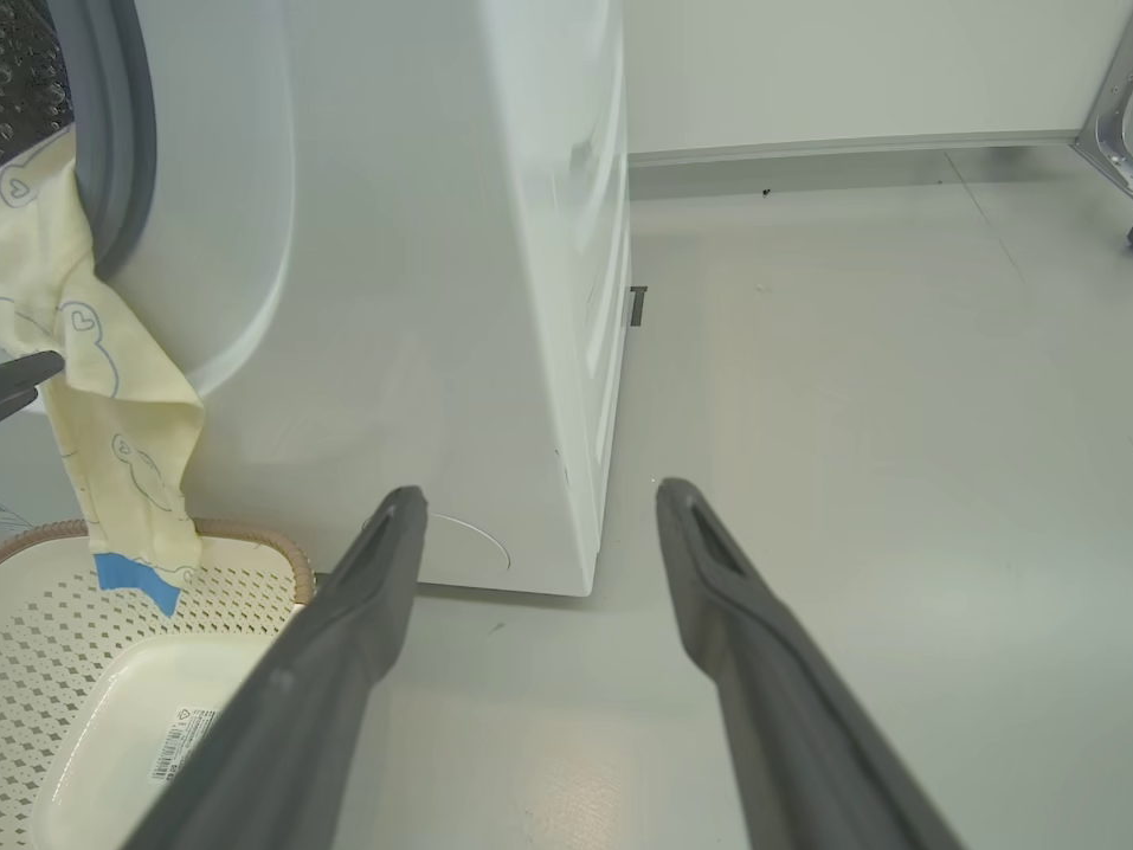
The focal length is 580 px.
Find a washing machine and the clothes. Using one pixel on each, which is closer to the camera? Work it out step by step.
Washing machine: at (403, 236), depth ≈ 22.4 cm
Clothes: at (107, 390), depth ≈ 28.0 cm
Compare the depths: 22.4 < 28.0
Closer to the camera: washing machine
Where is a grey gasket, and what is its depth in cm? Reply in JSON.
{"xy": [130, 143], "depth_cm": 23.4}
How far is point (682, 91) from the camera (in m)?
0.714
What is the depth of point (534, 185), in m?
0.218
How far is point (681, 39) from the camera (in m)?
0.668
